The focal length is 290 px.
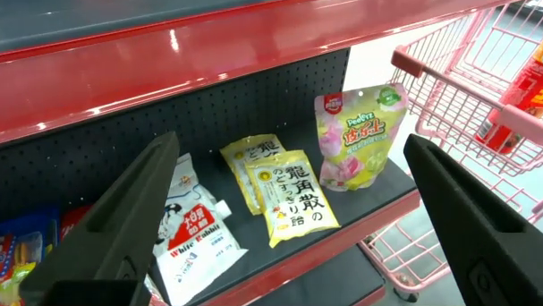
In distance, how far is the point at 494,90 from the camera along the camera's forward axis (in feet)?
2.397

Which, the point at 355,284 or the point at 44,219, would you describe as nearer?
the point at 44,219

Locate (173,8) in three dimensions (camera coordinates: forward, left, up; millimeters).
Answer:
(173, 58, 85)

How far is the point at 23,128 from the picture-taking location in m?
0.152

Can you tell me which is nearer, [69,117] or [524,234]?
[524,234]

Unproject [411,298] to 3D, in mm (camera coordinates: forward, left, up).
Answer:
(889, -426, -445)

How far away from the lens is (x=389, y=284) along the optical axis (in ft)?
2.990

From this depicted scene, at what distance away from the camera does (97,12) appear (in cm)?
17.1

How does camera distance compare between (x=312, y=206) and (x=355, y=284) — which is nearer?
(x=312, y=206)

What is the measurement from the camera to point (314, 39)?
0.676ft

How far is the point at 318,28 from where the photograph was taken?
204 mm

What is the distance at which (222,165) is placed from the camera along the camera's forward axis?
2.062ft

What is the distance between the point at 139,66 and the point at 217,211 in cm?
38.8

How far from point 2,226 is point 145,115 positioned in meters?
0.298

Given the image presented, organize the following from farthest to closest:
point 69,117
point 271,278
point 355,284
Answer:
point 355,284 > point 271,278 > point 69,117

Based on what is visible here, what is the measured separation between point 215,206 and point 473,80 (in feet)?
2.431

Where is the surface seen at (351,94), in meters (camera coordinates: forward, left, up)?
(0.501, -0.135, 0.100)

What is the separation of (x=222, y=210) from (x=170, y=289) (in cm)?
14.8

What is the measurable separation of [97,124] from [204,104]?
0.191 m

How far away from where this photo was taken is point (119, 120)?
1.716ft

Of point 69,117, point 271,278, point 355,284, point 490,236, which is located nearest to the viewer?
point 490,236

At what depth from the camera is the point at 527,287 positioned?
2.65 inches

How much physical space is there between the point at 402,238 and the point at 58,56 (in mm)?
1135
